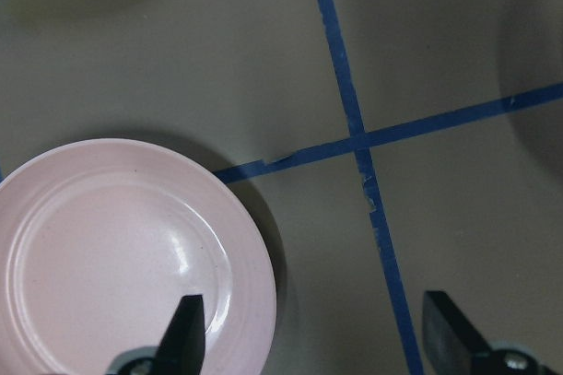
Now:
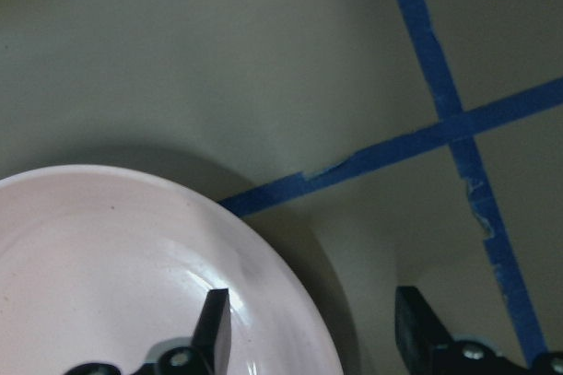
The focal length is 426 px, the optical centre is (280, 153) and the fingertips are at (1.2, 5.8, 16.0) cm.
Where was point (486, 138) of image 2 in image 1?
[376, 150]
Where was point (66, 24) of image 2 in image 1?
[117, 46]
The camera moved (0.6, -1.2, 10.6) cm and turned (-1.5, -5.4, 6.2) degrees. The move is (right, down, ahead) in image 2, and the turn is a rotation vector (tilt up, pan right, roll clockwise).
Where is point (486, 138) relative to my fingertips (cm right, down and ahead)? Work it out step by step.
Match in image 1: (376, 150)
Lens distortion: small
Without the rotation = (376, 150) rotated by (1.5, 5.4, -6.2) degrees = (418, 126)
Shift in x = 418 - 486 = -68 px
Pixels from centre = 418 - 280 = 138 px
Depth = (focal length × move right - pixels from centre × move ahead) / shift = (426 × 0.6 - 138 × 10.6) / (-68) = (255.6 - 1462.8) / (-68) = -1207.2 / (-68) = 17.8 cm
Right of the camera = (x - centre x) × depth / focal length = (486 - 280) × 17.8 / 426 = 8.6 cm
Down from the camera = (y - centre y) × depth / focal length = (138 - 153) × 17.8 / 426 = -0.6 cm
Offset = (right, down, depth) - fingertips = (8.6, -0.6, 17.8) - (1.2, 5.8, 16.0) = (7.4, -6.4, 1.8) cm
Between the fingers? no
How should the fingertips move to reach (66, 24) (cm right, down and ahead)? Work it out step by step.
Match in image 1: (117, 46)
Lens distortion: small
Without the rotation = (117, 46) rotated by (1.5, 5.4, -6.2) degrees = (150, 53)
Shift in x = 150 - 66 = 84 px
Pixels from centre = 150 - 280 = -130 px
Depth = (focal length × move right - pixels from centre × move ahead) / shift = (426 × 0.6 - (-130) × 10.6) / 84 = (255.6 - (-1378)) / 84 = 1633.6 / 84 = 19.4 cm
Right of the camera = (x - centre x) × depth / focal length = (66 - 280) × 19.4 / 426 = -9.7 cm
Down from the camera = (y - centre y) × depth / focal length = (24 - 153) × 19.4 / 426 = -5.9 cm
Offset = (right, down, depth) - fingertips = (-9.7, -5.9, 19.4) - (1.2, 5.8, 16.0) = (-10.9, -11.7, 3.4) cm
Between the fingers? no
